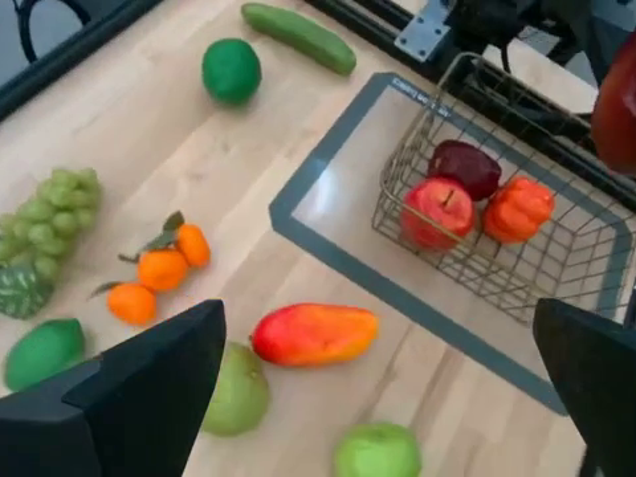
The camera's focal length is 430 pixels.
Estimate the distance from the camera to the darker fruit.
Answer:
48.8 cm
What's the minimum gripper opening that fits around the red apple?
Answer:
8.1 cm
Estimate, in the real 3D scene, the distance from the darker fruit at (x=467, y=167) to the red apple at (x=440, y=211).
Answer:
7.8 cm
